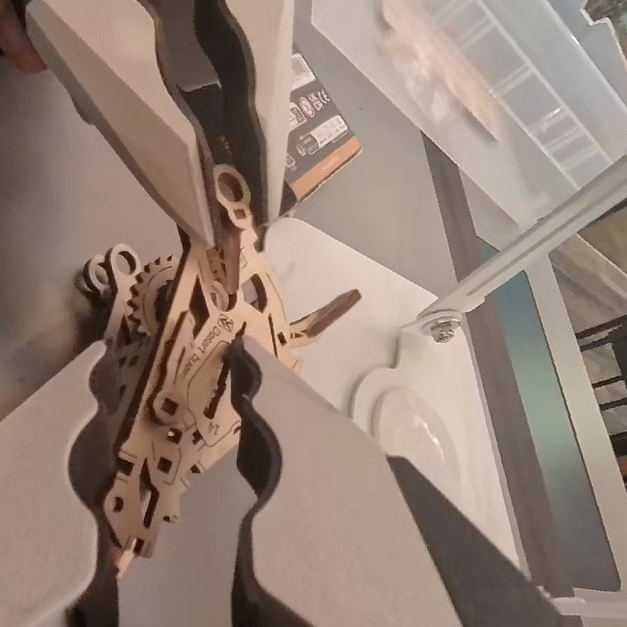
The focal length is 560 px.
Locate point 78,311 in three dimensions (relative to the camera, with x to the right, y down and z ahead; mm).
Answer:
(-80, -1, 178)

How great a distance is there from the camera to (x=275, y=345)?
16.0 cm

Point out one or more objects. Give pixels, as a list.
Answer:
- clear compartment box [483,23]

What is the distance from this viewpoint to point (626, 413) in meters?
2.78

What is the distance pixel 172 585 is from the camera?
158 mm

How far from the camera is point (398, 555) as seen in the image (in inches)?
3.04

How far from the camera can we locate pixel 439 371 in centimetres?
33.2

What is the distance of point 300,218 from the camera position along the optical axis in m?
0.31

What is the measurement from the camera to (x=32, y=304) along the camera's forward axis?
0.17 metres

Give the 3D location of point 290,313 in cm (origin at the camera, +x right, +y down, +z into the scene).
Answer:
(-1.3, 0.2, 26.0)

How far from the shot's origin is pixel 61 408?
0.09 m
